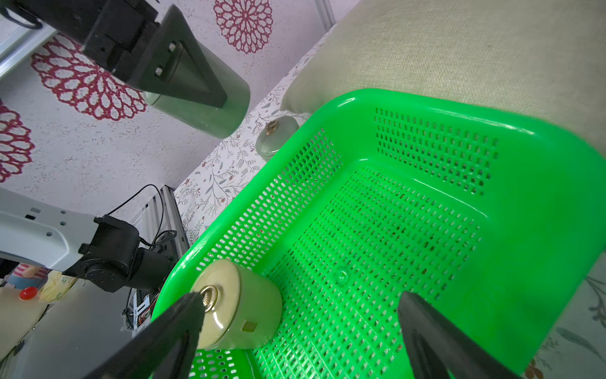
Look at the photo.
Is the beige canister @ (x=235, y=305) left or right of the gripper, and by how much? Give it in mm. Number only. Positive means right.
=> -64
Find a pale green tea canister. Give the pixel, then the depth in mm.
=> (x=210, y=108), 220 mm
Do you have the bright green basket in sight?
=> Yes
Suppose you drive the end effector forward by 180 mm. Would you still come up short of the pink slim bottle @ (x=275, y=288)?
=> No pink slim bottle in view
